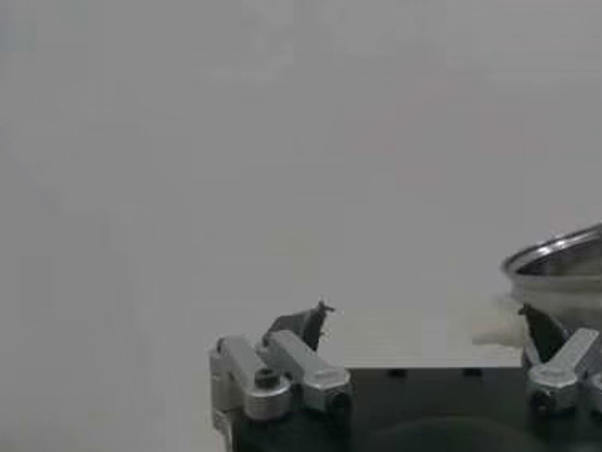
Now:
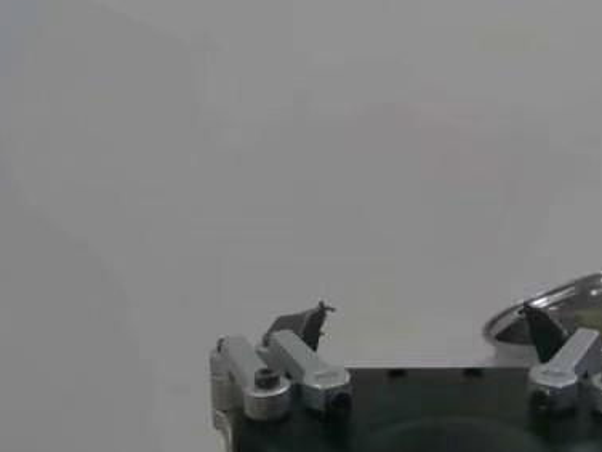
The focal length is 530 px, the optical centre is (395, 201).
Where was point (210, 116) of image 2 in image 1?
[239, 52]
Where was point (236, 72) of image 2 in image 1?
[264, 9]
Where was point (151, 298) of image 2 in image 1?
[182, 230]
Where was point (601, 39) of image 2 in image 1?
out of view
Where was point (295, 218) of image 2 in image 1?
[321, 157]
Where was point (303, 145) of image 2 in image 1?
[330, 84]
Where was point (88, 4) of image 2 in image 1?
out of view
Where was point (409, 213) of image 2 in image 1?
[433, 156]
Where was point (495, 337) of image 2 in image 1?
[515, 271]
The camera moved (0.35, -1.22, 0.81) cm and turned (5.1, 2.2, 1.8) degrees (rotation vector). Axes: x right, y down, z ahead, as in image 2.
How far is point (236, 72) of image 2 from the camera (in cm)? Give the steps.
Match in image 1: (264, 9)
Lens distortion: small
Corrected for the turn = (264, 9) rotated by (-5.1, -2.2, -1.8) degrees = (241, 64)
Disparity in y = 64 − 72 = -8 px, too small to triangulate
Estimated depth ≈ 55.4 cm
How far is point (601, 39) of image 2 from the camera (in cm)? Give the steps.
Match in image 1: out of view, so can't triangulate
Estimated depth ≈ 64.8 cm
